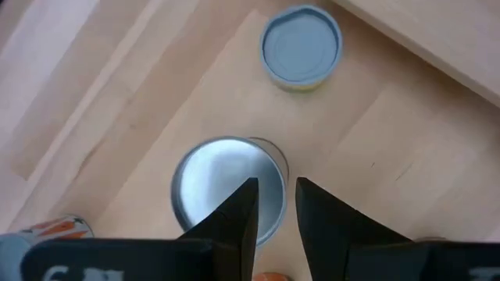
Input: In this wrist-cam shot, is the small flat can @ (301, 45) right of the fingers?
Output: Yes.
